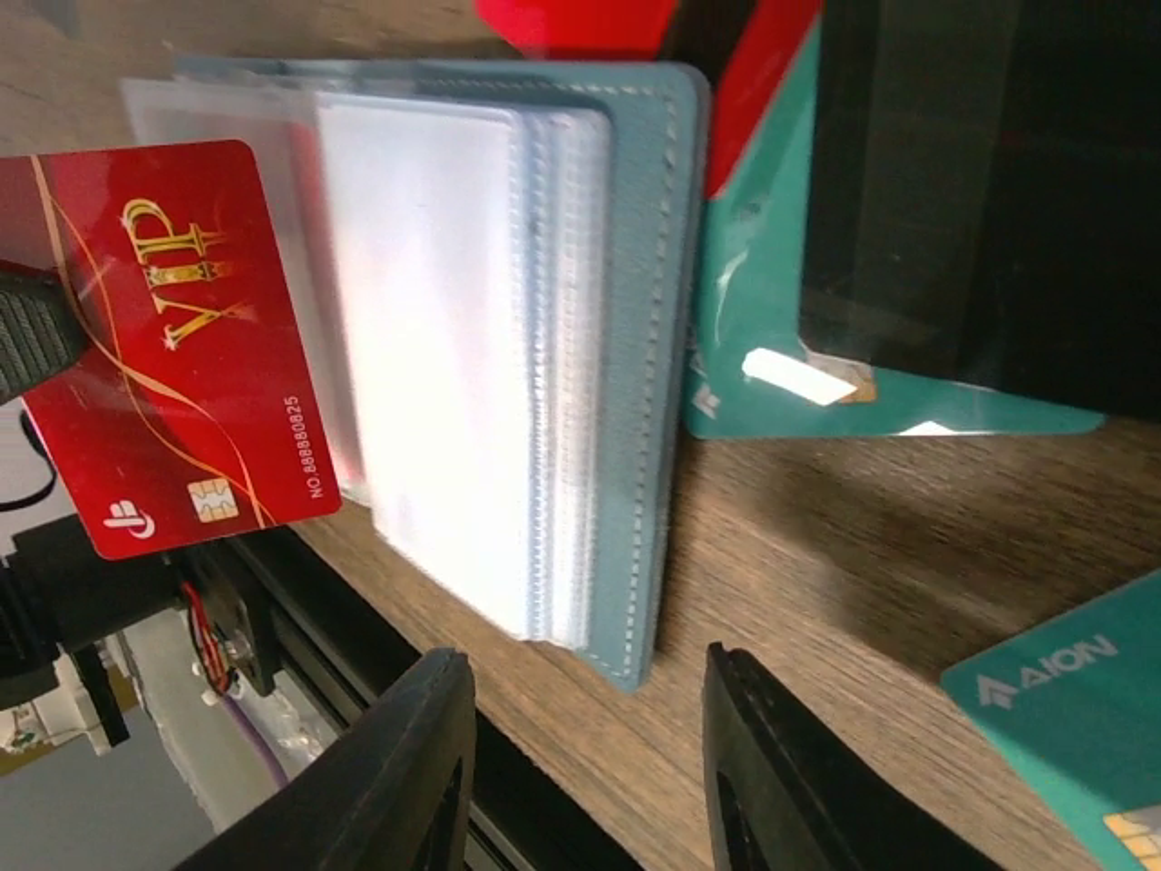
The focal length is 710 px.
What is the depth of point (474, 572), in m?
0.144
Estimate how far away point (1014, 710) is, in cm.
8.7
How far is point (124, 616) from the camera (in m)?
0.337
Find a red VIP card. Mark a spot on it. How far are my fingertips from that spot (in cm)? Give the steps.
Where the fingertips would meet: pixel (588, 691), depth ≈ 9.5 cm
Red VIP card: pixel (184, 427), depth ≈ 14.7 cm
Ahead = object depth - fingertip depth = 14.7 - 9.5 = 5.2 cm
Right of the fingertips ≈ -8.4 cm
Down from the fingertips ≈ -3.6 cm
Distance = √(ahead² + right² + down²) = √(5.2² + (-8.4)² + (-3.6)²) = 10.5 cm
